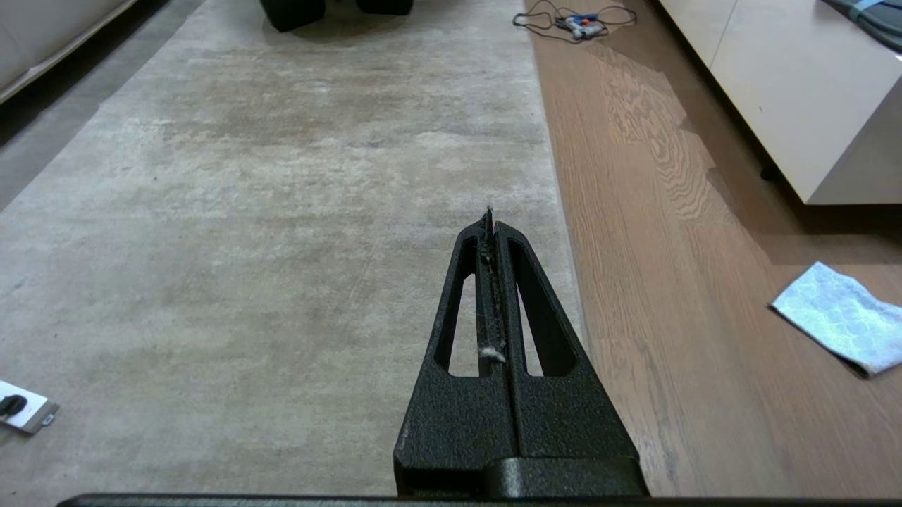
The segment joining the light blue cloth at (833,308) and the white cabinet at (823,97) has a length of 404 millimeters.
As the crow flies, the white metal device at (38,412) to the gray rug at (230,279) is 379 millimeters.
